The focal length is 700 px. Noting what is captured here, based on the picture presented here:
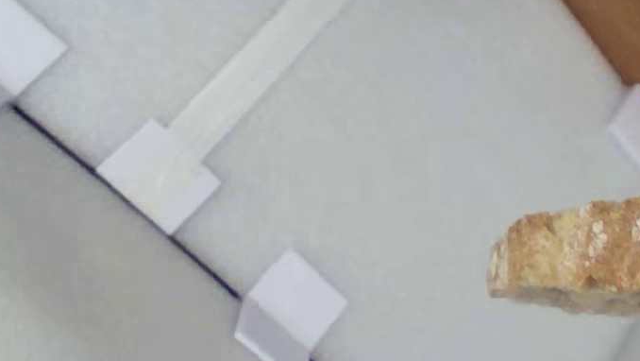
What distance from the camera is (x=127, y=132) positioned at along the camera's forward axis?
58.6 centimetres

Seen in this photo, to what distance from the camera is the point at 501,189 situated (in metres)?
0.722

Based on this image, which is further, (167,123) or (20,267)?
(167,123)

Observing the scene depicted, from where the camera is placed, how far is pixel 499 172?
72.4 cm

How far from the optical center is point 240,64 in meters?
0.628

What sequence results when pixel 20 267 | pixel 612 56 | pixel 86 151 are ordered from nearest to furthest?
1. pixel 20 267
2. pixel 86 151
3. pixel 612 56

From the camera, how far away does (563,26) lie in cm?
77.7

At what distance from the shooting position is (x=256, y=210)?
62.0 centimetres

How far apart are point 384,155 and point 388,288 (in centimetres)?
12.8

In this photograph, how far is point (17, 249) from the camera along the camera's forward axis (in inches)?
17.90

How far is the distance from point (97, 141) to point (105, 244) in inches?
3.85

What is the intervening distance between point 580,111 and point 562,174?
0.075 metres

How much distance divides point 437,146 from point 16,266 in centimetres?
40.7

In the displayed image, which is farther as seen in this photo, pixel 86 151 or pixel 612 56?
pixel 612 56

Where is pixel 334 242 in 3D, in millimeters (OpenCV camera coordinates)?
(13, 57, 644)

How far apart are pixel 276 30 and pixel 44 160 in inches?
9.05

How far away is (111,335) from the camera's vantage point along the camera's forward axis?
46.4 centimetres

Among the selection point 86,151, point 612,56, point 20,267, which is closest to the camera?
point 20,267

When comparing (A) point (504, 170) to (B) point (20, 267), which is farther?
(A) point (504, 170)

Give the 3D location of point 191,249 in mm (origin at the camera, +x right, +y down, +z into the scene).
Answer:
(-109, 58, 595)

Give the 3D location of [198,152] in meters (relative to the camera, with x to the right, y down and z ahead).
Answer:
(-0.103, -0.023, 0.606)

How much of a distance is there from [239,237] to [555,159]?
0.362m

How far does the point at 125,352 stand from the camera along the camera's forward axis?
46.2 cm
